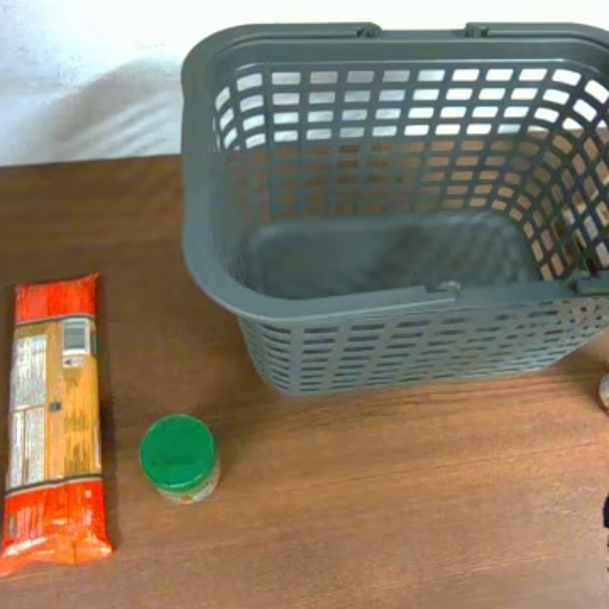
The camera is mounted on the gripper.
<question>If the camera swivels sideways, in which direction, right or left, does the green-lidded jar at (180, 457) get centred before it is lost?</question>
<answer>left</answer>
<question>Should a centred tool travel away from or towards the right side of the frame to grab the green-lidded jar?</question>
<answer>away from</answer>
<question>Considering only the green-lidded jar and the orange pasta packet at (54, 508), is the green-lidded jar in the foreground or the background?</question>
<answer>the background</answer>
